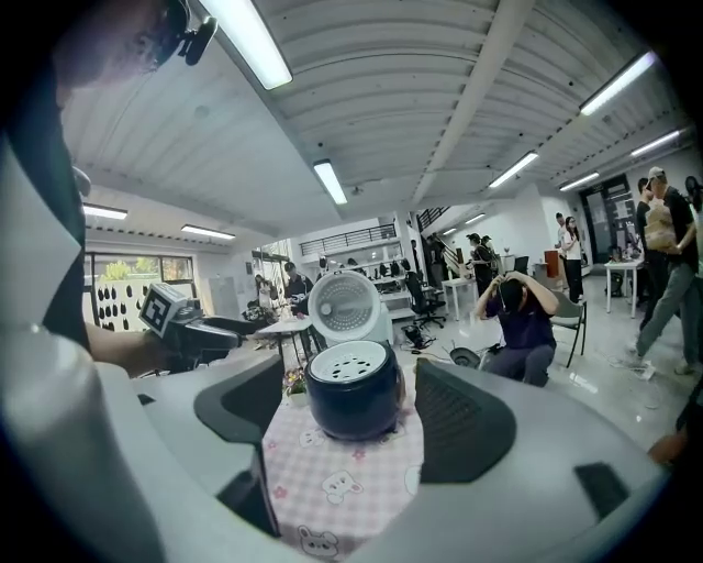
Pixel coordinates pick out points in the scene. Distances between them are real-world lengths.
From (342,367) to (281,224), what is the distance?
409.3cm

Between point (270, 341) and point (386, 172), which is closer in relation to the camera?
point (386, 172)

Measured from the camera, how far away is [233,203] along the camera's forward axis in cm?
244.8

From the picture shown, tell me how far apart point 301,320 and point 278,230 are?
2997 millimetres

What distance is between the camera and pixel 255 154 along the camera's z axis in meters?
1.54

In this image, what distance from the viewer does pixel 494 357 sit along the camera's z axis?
1062 mm

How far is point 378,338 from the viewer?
2392 mm

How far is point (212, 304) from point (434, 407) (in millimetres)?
4807

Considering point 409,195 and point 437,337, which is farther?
point 409,195

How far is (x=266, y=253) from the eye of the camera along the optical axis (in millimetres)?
4273

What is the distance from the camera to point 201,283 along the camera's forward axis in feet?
10.96

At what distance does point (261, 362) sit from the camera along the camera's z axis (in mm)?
74

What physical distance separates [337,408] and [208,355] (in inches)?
12.10

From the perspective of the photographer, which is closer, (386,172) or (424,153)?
(424,153)

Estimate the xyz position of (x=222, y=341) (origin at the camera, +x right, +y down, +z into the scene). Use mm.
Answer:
(-200, 96, 212)

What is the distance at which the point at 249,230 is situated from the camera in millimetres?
3363

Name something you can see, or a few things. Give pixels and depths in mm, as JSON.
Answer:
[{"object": "cooker", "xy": [353, 401], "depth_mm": 334}]

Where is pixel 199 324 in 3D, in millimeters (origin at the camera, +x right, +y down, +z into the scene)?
(-249, 74, 212)
